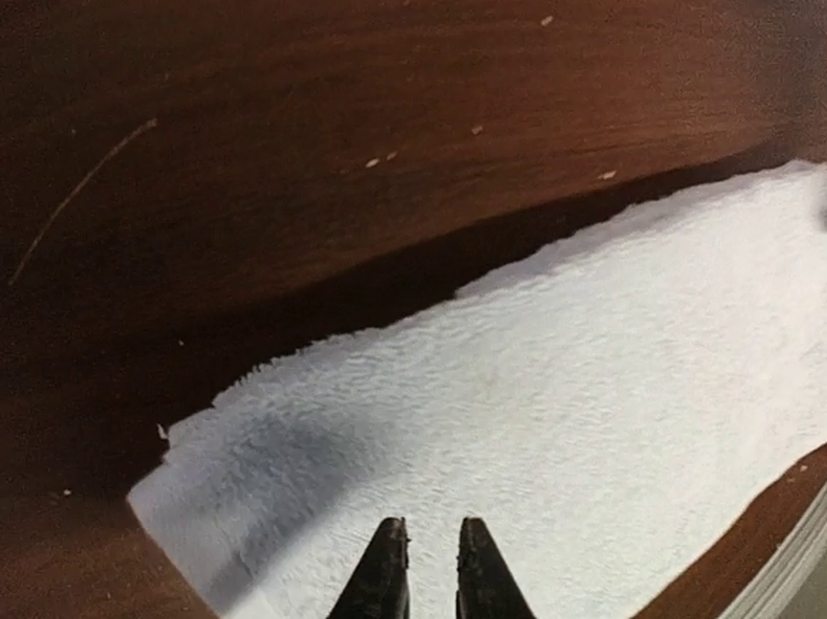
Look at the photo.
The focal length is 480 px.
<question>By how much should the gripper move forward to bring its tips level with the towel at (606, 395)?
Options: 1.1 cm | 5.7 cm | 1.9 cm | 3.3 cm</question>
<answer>5.7 cm</answer>
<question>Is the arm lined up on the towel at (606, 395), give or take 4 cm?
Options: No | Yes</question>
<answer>No</answer>
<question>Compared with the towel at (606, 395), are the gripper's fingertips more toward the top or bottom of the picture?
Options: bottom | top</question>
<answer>bottom</answer>
